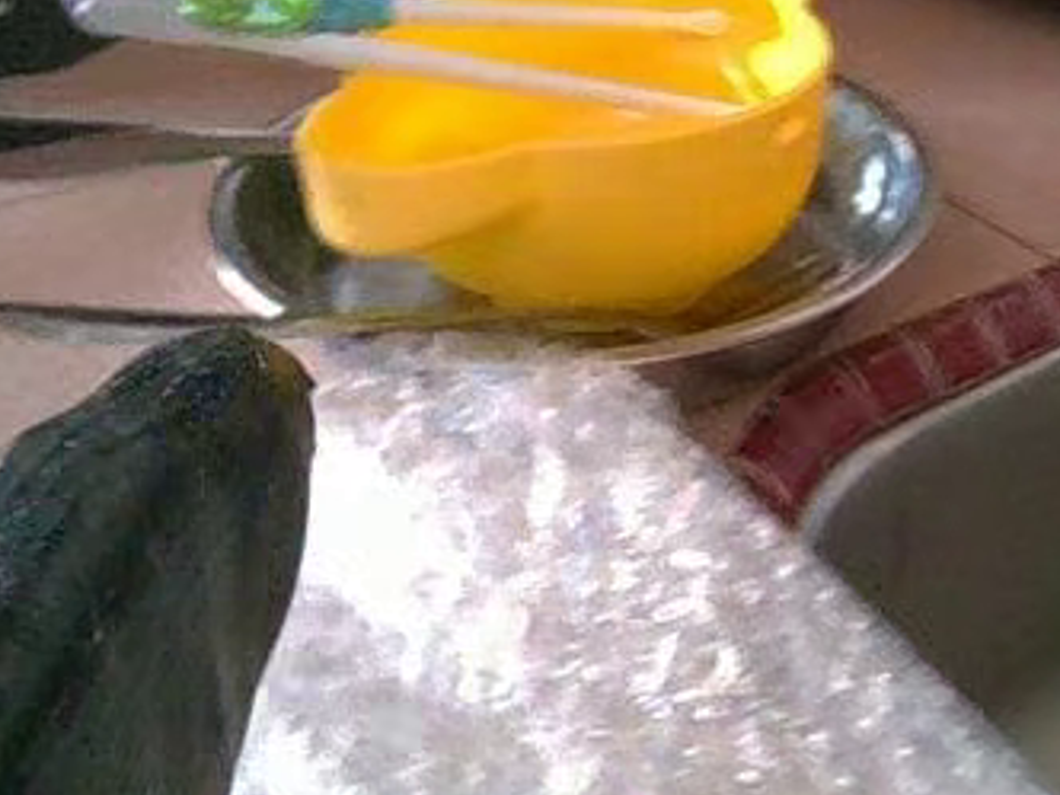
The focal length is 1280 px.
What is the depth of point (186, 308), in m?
0.307
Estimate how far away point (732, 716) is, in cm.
15.7
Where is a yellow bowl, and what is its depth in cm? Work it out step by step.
Position in the image: (537, 202)
Edges: (298, 134), (822, 134)
Size in pixels = 822 − 298 = 524 px
Physical size ≈ 10.7 cm
Depth = focal length × physical size / size in pixels = 1280 × 10.7 / 524 = 26.1 cm
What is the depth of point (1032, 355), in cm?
29.9
